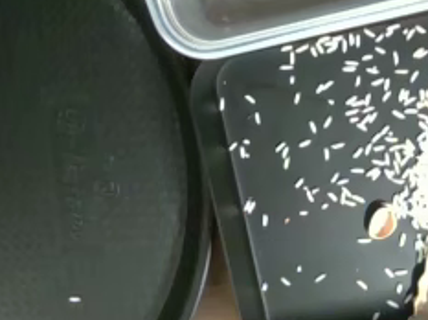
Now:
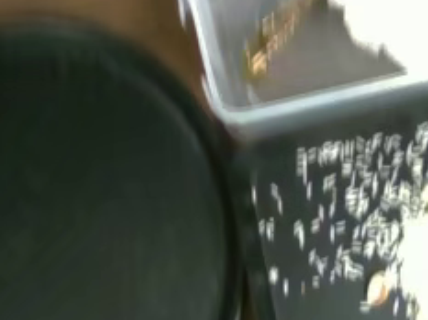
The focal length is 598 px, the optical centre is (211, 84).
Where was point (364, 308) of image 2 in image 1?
[363, 240]
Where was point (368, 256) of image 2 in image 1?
[372, 181]
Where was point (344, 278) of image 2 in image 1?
[340, 205]
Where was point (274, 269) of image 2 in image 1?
[250, 202]
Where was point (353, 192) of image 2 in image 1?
[357, 98]
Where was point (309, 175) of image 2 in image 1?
[298, 78]
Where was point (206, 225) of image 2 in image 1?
[158, 146]
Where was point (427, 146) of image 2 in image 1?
out of view
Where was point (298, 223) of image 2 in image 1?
[282, 142]
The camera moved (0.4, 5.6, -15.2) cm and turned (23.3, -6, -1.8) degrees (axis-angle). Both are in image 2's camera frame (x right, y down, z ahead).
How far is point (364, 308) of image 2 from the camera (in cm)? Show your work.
Match in image 1: (363, 240)
Lens distortion: small
With the camera's turn undone = (363, 240) rotated by (-23.3, 6, 1.8) degrees = (467, 571)
Disparity in y = 571 - 308 = 263 px
Pixels from centre = 571 - 84 = 487 px
Depth = (focal length * move down - pixels from centre * move ahead) / disparity = (598 * 5.6 - 487 * (-15.2)) / 263 = (3348.8 - (-7402.4)) / 263 = 10751.2 / 263 = 40.9 cm
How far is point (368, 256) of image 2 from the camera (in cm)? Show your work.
Match in image 1: (372, 181)
Lens distortion: small
With the camera's turn undone = (372, 181) rotated by (-23.3, 6, 1.8) degrees = (470, 483)
Disparity in y = 483 - 256 = 227 px
Pixels from centre = 483 - 84 = 399 px
Depth = (focal length * move down - pixels from centre * move ahead) / disparity = (598 * 5.6 - 399 * (-15.2)) / 227 = (3348.8 - (-6064.8)) / 227 = 9413.6 / 227 = 41.5 cm
